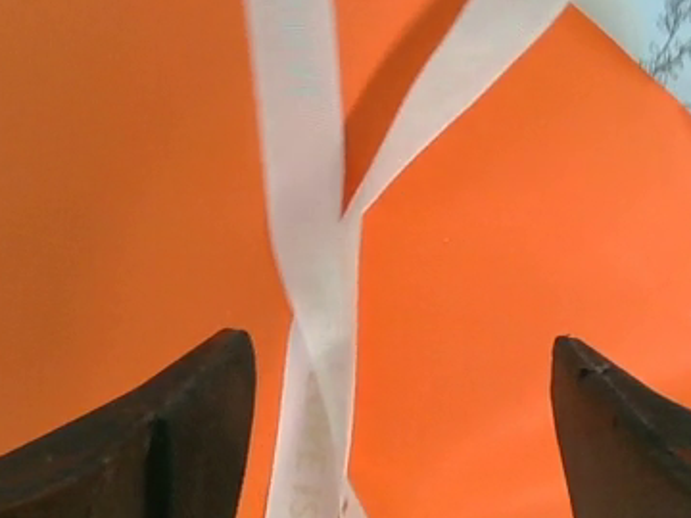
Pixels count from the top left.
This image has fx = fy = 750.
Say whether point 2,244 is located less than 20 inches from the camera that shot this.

Yep

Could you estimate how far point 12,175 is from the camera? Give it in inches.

The z-distance from the camera to point 12,175 is 9.0 inches.

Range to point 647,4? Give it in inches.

The photo places point 647,4 at a depth of 10.2 inches.

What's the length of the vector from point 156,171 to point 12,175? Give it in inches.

distance from point 156,171 to point 12,175 is roughly 1.7 inches

